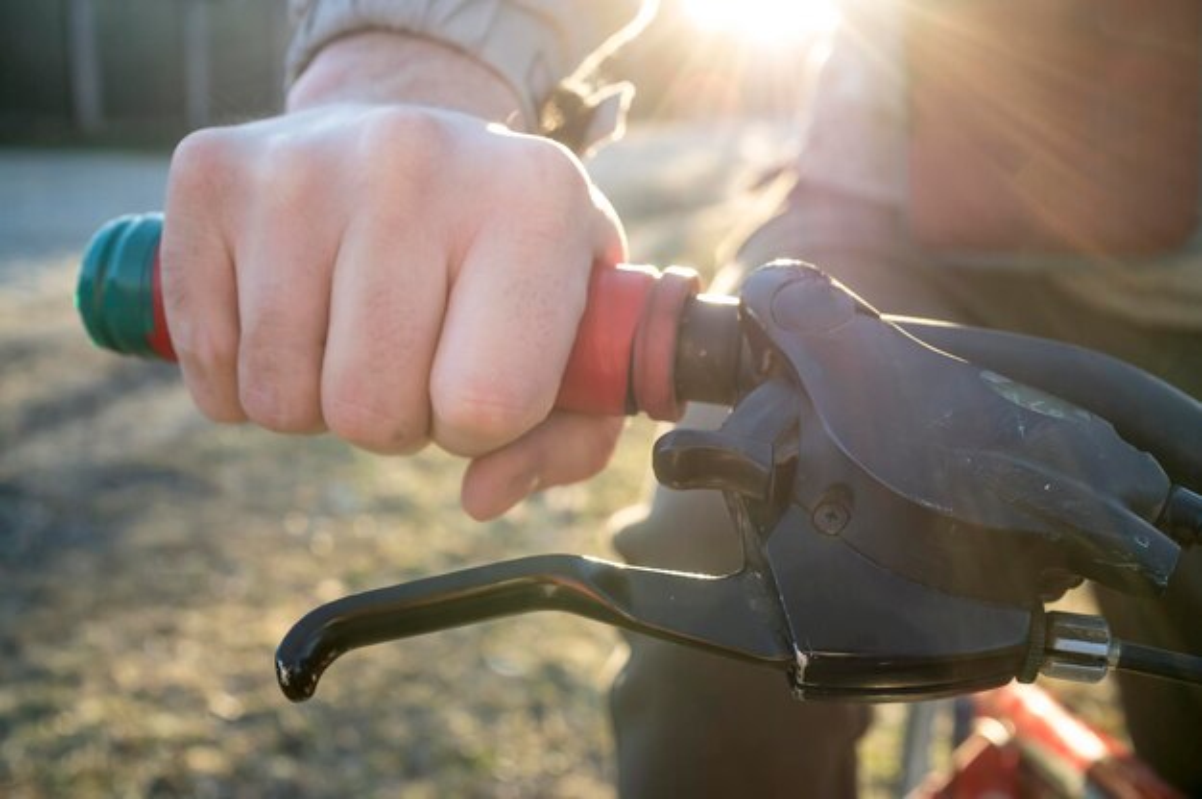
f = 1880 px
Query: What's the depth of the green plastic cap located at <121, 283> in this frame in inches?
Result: Maybe 17.5 inches.
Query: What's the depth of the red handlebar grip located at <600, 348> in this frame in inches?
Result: Maybe 16.5 inches.
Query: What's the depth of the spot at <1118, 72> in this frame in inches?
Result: Maybe 21.6 inches.
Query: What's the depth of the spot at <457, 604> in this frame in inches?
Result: Maybe 13.9 inches.
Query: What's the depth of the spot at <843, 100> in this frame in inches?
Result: Maybe 25.6 inches.
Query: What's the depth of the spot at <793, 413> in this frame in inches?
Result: Maybe 15.0 inches.
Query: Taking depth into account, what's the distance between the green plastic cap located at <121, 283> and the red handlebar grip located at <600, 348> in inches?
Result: The distance is about 4.6 inches.
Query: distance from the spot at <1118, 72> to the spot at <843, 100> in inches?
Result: approx 4.8 inches
